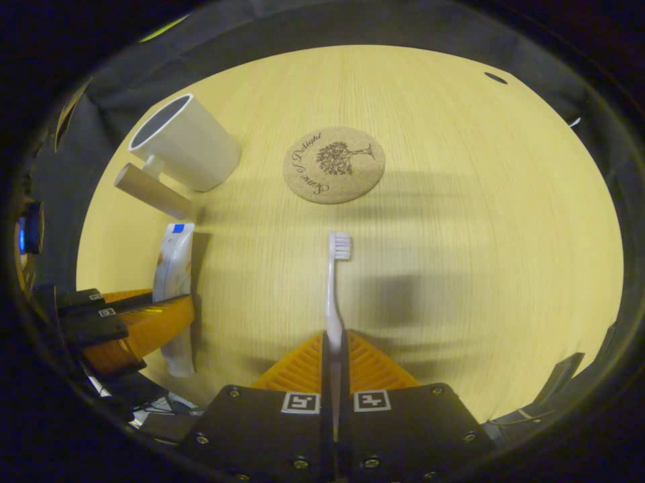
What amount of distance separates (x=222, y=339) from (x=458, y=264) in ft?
0.630

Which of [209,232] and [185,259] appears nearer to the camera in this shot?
[185,259]

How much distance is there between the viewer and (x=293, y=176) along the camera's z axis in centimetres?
16.6

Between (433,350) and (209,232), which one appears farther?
(209,232)

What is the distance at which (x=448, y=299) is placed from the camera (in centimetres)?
12.4

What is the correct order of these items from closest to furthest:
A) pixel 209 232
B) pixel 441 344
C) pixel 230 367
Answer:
1. pixel 441 344
2. pixel 230 367
3. pixel 209 232

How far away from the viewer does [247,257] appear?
0.521 feet

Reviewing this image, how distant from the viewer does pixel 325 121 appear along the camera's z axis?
0.605ft

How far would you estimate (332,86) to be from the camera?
20.4 centimetres

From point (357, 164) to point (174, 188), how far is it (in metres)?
0.205

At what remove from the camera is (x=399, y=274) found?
0.446ft

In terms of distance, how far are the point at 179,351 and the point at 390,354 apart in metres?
0.165

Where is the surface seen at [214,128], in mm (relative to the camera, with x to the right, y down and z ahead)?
(-92, -108, 141)

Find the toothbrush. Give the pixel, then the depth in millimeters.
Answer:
[334, 320], 133 millimeters

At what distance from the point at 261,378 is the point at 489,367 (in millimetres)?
166

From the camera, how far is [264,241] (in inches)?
6.29

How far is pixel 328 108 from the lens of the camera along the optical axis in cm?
19.0

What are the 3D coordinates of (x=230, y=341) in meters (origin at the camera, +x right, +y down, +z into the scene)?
(-0.075, 0.090, 0.144)
